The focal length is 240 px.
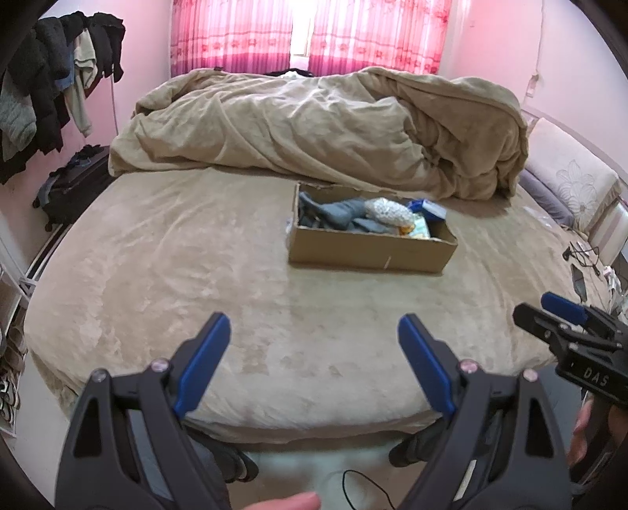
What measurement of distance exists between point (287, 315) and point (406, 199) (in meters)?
0.29

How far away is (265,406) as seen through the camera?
0.718ft

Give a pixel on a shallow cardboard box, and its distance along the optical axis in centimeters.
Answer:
[369, 249], 32.2 centimeters

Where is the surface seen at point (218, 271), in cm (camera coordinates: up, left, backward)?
(-2.5, 13.1, -31.8)

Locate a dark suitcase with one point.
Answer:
[70,184]

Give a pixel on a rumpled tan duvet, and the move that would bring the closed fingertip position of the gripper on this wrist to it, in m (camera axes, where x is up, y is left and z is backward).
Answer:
[322, 125], offset (0.316, -0.023, -0.347)

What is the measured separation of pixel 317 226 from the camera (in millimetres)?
359

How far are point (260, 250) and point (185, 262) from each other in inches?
4.60

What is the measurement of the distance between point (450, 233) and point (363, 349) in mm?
232

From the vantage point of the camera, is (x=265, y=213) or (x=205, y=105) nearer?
(x=265, y=213)

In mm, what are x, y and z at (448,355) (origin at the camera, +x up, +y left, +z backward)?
(-41, -54, -79)

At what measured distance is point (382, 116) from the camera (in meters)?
0.46

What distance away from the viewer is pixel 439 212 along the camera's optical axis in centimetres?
35.4

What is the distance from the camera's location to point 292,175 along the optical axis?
546mm

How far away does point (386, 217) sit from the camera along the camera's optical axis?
34.4 cm

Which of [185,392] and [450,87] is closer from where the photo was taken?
[185,392]

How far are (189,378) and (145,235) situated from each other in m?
0.38

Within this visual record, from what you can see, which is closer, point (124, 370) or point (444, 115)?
point (124, 370)

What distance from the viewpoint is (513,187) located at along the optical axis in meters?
0.61

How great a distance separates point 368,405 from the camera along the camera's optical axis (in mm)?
231
